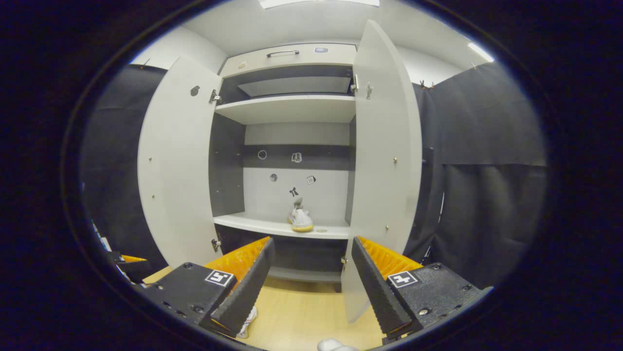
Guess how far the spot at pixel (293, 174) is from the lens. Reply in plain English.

Depth: 70.5 cm.

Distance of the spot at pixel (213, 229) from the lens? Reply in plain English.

Roughly 44.5 cm from the viewpoint.

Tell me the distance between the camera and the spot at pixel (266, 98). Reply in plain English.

Around 41.6 cm.

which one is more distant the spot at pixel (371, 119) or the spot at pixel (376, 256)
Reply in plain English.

That's the spot at pixel (371, 119).

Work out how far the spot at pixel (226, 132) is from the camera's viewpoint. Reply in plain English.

53.8 cm from the camera.

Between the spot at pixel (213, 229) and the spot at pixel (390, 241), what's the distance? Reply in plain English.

Approximately 54.1 cm.

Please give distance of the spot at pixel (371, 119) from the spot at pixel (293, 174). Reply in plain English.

The distance is about 49.3 cm.

